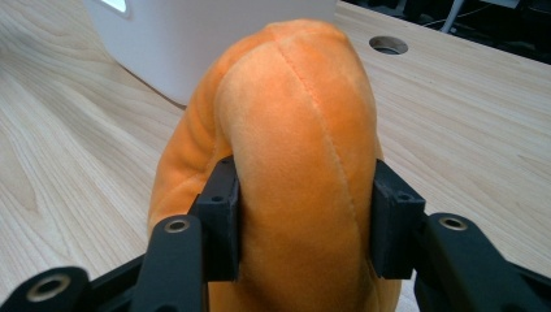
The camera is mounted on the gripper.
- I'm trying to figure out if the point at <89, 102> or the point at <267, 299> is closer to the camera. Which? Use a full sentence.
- Between the point at <89, 102> and the point at <267, 299>, the one that comes first in depth is the point at <267, 299>.
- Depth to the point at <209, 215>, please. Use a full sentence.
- The estimated depth of the point at <209, 215> from the camera is 7cm.
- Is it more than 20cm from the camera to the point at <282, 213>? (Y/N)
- N
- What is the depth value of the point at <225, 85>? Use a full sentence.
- The point at <225, 85> is at a depth of 8cm.
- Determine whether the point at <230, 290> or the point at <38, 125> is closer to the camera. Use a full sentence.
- Of the point at <230, 290> and the point at <38, 125>, the camera is closer to the point at <230, 290>.
